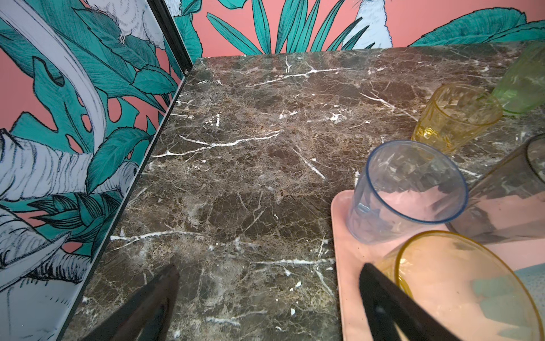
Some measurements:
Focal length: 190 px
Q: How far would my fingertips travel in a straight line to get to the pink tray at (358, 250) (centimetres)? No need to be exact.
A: 24 cm, roughly.
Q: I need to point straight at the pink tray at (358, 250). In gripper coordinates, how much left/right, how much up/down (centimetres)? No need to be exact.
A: In the gripper frame, pointing the fingers straight at the pink tray at (358, 250) calls for a shift of 14 cm to the right and 14 cm down.
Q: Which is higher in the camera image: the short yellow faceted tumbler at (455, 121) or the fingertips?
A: The short yellow faceted tumbler at (455, 121) is higher in the camera image.
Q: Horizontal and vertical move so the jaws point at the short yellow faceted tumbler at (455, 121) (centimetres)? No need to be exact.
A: 27 cm to the right and 2 cm up to line up with the short yellow faceted tumbler at (455, 121).
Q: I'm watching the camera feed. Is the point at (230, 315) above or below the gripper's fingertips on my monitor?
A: The point at (230, 315) appears below the gripper's fingertips in the image.
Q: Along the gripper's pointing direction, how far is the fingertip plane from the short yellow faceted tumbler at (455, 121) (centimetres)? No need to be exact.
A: Still 21 cm.
